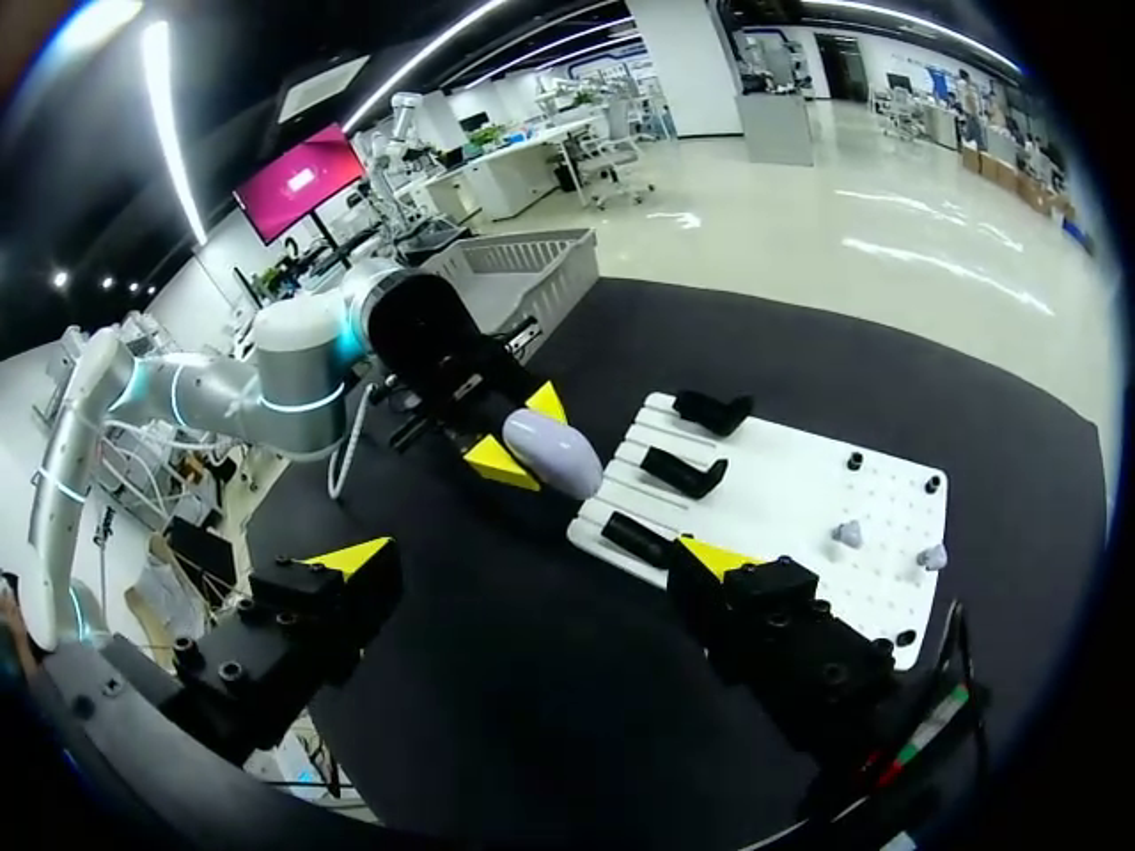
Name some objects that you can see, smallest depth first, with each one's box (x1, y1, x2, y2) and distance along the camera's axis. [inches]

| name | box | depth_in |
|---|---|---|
| gray plastic knob | [832, 519, 864, 550] | 6.6 |
| black plastic holder | [640, 447, 729, 500] | 10.0 |
| black plastic holder | [674, 390, 754, 436] | 10.7 |
| gray plastic crate | [422, 229, 599, 356] | 25.4 |
| pink monitor screen | [234, 124, 365, 243] | 47.1 |
| white office chair | [576, 99, 654, 211] | 101.7 |
| white desk | [450, 115, 601, 220] | 129.5 |
| white desk | [395, 170, 475, 223] | 145.8 |

